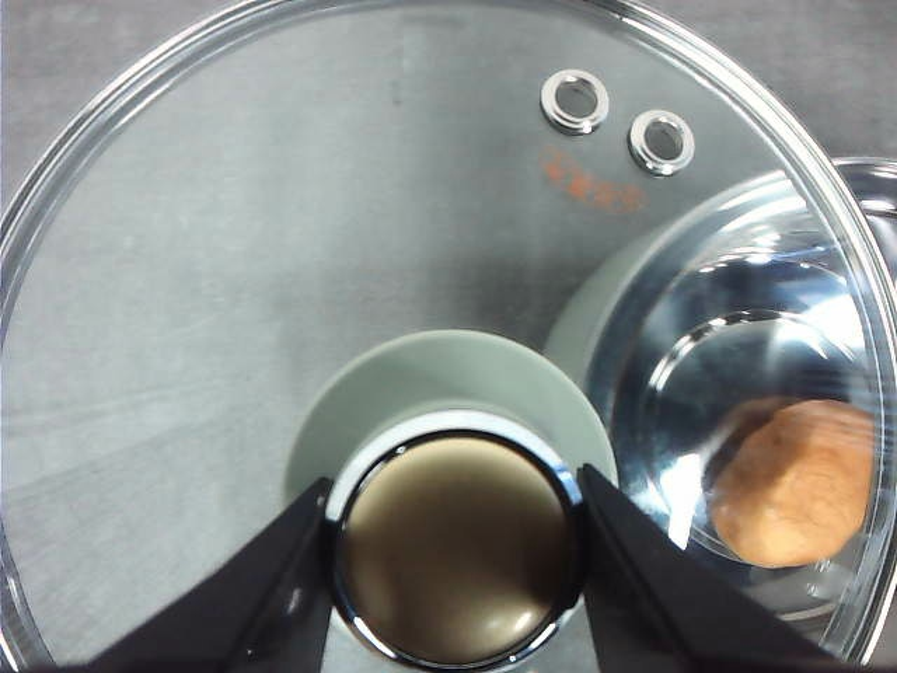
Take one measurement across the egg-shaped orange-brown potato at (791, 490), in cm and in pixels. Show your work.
Real size ~ 7.4 cm
Edge pixels: (791, 405), (791, 565)
Size in the image = 565 - 405 = 160 px
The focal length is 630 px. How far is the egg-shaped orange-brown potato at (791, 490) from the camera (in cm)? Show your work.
Distance from the camera = focal length * real size / size in the image = 630 * 7.4 / 160 = 29.1 cm
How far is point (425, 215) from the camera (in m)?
0.41
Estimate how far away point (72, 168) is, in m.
0.15
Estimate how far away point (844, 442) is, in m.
0.29
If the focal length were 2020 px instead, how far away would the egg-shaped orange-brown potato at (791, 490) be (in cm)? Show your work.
Distance from the camera = focal length * real size / size in the image = 2020 * 7.4 / 160 = 93.4 cm
